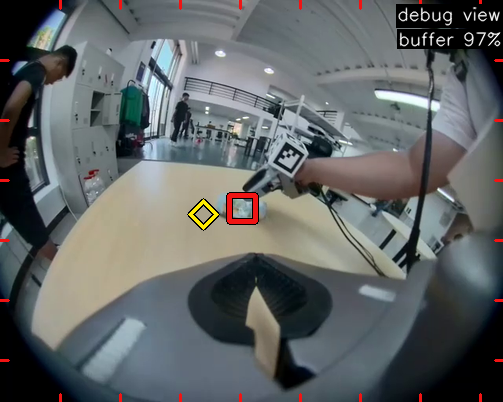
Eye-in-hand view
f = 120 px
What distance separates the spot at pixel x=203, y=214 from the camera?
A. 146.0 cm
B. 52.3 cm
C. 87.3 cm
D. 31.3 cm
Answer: D. 31.3 cm
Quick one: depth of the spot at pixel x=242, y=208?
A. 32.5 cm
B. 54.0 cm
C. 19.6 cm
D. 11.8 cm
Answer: A. 32.5 cm
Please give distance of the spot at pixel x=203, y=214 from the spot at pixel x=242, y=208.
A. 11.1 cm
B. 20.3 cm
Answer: A. 11.1 cm
